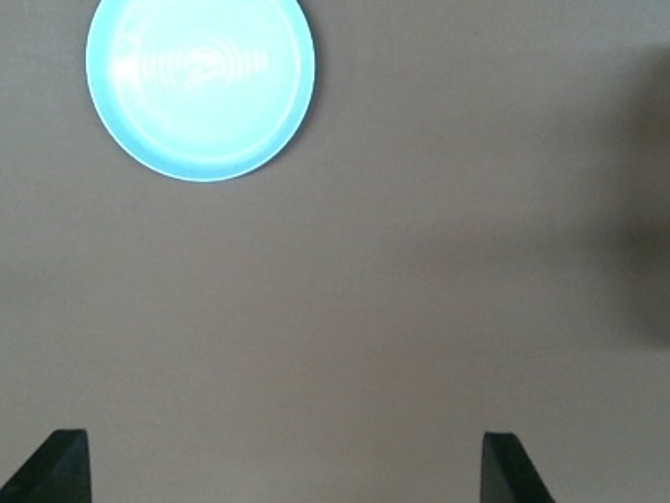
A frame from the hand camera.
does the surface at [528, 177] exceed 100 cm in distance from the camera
No.

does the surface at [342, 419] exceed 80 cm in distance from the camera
No.

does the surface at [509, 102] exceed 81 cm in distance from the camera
No.

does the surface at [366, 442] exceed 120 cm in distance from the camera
No.

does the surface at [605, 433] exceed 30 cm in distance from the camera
Yes.

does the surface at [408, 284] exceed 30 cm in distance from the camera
Yes.

